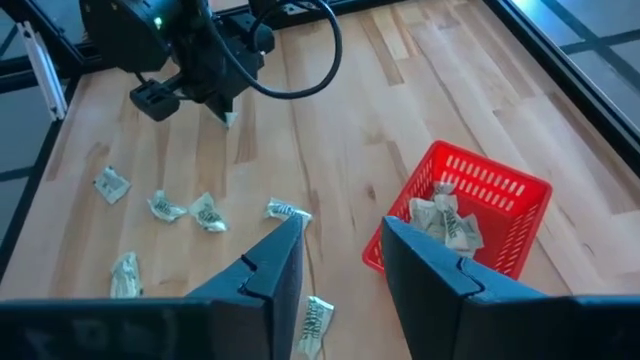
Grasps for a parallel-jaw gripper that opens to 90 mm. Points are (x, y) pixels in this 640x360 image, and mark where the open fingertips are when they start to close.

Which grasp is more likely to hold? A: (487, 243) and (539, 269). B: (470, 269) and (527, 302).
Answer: A

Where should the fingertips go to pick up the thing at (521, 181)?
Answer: [[503, 216], [548, 235]]

